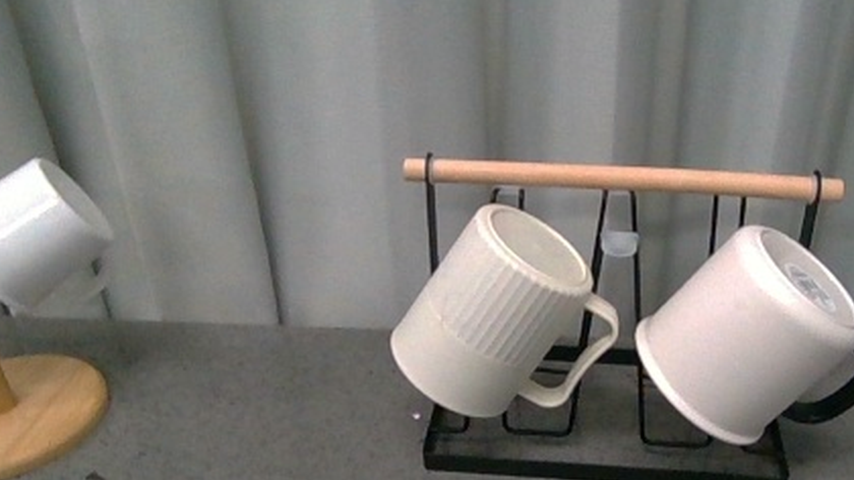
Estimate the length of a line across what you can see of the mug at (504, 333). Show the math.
Physical size ≈ 11.7 cm
Edge pixels: (453, 409), (568, 242)
Apparent size = √((568 - 453)² + (409 - 242)²) = 203 px
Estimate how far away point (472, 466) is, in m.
0.50
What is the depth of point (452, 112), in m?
0.56
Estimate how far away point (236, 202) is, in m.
0.60
